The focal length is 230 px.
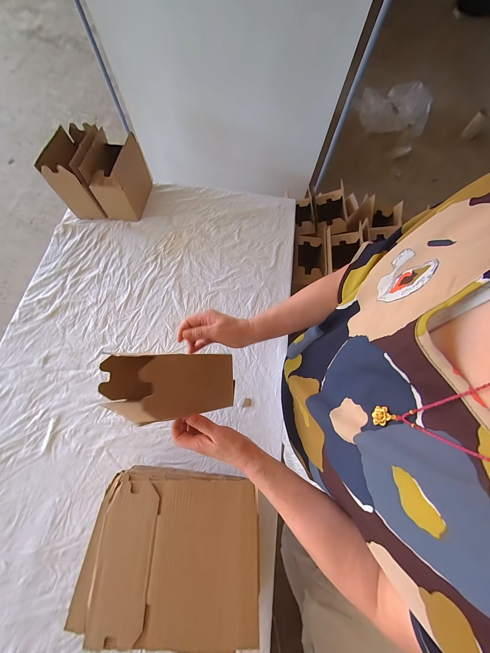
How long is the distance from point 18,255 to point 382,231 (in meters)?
2.302

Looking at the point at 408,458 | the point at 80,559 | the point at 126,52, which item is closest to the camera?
the point at 408,458

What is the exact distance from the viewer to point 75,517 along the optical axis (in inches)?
20.69

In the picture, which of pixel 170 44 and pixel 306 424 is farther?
pixel 170 44

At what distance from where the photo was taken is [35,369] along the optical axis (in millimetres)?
645

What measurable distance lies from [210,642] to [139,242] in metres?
0.989

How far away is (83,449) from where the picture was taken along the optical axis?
57.4 cm

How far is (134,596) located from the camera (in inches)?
15.06

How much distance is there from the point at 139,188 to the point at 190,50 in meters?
0.389

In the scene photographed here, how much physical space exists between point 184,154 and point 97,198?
0.525m

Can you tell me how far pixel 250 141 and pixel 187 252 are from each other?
1.966 feet

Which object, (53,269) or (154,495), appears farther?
(53,269)

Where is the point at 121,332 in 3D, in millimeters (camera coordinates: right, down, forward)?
(-380, 21, 703)

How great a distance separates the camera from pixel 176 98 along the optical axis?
849 millimetres

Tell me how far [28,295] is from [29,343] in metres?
0.176

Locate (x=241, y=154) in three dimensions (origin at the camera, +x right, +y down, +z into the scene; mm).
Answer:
(-17, -765, 1055)

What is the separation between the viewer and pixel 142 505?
0.439 m

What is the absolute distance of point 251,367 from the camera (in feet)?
2.198

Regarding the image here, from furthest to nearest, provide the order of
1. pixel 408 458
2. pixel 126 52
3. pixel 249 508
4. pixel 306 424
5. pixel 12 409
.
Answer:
pixel 126 52, pixel 12 409, pixel 249 508, pixel 306 424, pixel 408 458

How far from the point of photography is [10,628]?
452mm

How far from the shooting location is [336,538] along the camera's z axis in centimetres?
27.9

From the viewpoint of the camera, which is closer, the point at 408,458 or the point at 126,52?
the point at 408,458

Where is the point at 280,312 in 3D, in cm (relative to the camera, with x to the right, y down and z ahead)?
(6.1, -2.3, 40.0)
